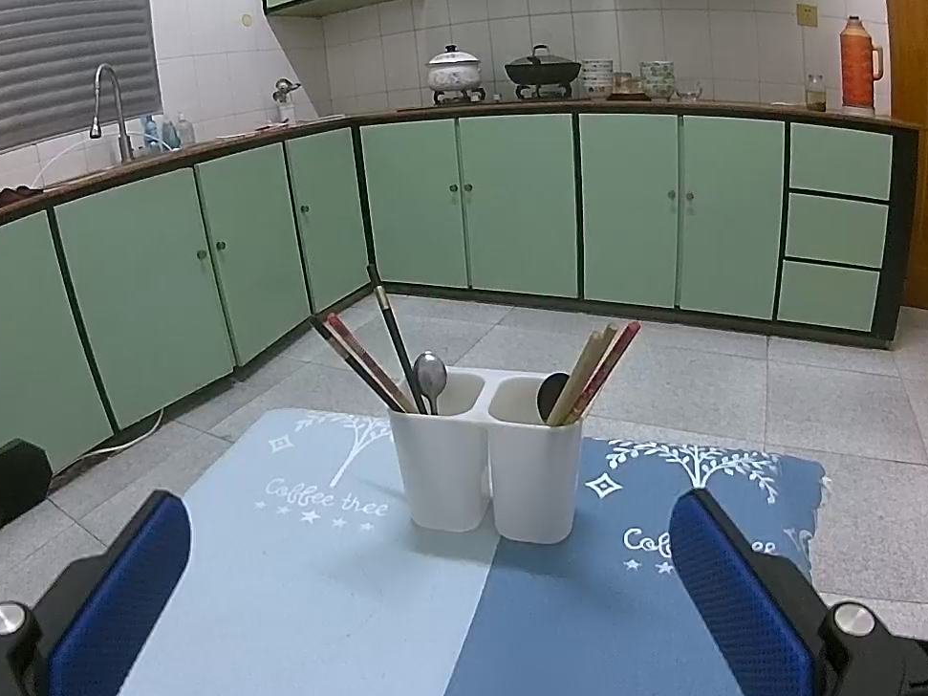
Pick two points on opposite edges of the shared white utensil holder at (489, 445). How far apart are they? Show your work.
Actual span ~ 14.0 cm
Edges: (396, 446), (578, 461)
Span in the image = sqrt((578 - 396)**2 + (461 - 446)**2) = 183 px
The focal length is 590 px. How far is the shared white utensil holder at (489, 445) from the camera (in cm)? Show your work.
Depth = focal length * actual span / span in the image = 590 * 14.0 / 183 = 45.1 cm
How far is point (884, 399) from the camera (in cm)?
135.2
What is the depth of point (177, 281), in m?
1.647
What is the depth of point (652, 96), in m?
1.805
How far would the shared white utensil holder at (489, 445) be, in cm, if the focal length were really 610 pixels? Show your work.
Depth = focal length * actual span / span in the image = 610 * 14.0 / 183 = 46.7 cm
